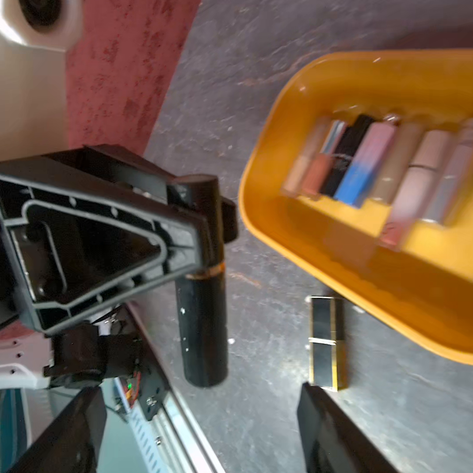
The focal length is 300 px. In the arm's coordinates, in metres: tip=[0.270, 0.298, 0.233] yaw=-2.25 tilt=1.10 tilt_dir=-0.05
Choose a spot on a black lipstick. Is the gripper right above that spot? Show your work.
Black lipstick: pixel (201, 326)
Going straight down, the gripper lands at: (415, 374)
Error right in the picture ≈ -0.009 m
Error up in the picture ≈ 0.024 m
Picture right, in the arm's axes = (cos(yaw), sin(yaw)) = (cos(-2.25), sin(-2.25)) = (-0.628, -0.778)
Picture up, in the arm's axes = (-sin(yaw), cos(yaw)) = (0.778, -0.628)
Move = error right · picture right + error up · picture up = -0.009 · (-0.628, -0.778) + 0.024 · (0.778, -0.628) = (0.024, -0.008) m
New position = tip + move = (0.270, 0.298) + (0.024, -0.008) = (0.294, 0.290) m
Length of the move = √(0.024² + (-0.008)²) = 0.025 m
Lined up (within 0.02 m)? 0.025 ≥ 0.02, so no
